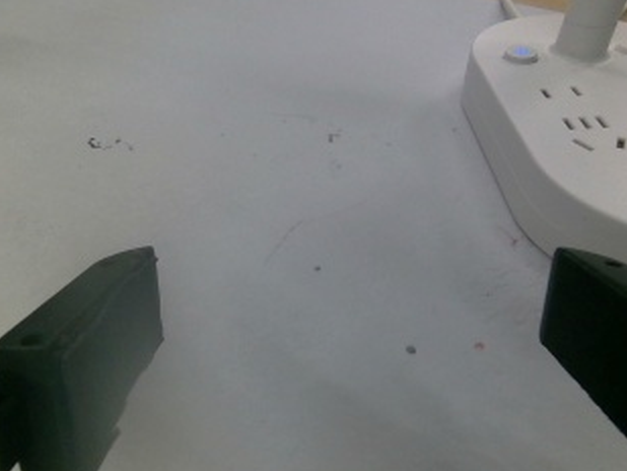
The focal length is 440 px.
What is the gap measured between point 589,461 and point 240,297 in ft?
0.382

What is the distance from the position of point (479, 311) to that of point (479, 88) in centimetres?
11.7

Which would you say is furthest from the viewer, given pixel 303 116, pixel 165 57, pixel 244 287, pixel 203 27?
pixel 203 27

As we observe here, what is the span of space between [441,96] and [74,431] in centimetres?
24.3

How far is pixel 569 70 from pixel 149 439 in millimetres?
225

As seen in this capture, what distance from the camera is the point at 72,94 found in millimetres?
281

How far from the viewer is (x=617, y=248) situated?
14.1 cm

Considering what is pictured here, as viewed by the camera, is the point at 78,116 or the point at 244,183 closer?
the point at 244,183

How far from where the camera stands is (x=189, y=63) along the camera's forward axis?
11.90 inches

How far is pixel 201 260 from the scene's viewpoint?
0.576ft

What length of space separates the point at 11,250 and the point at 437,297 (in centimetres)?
17.6

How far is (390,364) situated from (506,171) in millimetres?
98

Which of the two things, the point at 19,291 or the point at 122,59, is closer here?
the point at 19,291

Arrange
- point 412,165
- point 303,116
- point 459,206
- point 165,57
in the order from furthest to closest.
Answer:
1. point 165,57
2. point 303,116
3. point 412,165
4. point 459,206

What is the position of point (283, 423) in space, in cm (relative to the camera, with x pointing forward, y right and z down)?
(12.9, -0.9, 5.5)

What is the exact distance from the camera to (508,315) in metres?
0.150

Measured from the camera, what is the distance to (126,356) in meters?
0.075

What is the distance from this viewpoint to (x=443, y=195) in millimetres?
193

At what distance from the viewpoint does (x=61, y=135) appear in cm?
24.8

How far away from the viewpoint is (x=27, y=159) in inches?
9.18

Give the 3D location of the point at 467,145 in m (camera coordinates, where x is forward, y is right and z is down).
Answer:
(0.218, 0.076, -0.044)

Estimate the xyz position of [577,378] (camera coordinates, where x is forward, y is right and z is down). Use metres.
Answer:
(0.085, 0.051, 0.028)

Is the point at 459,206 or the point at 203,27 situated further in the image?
the point at 203,27
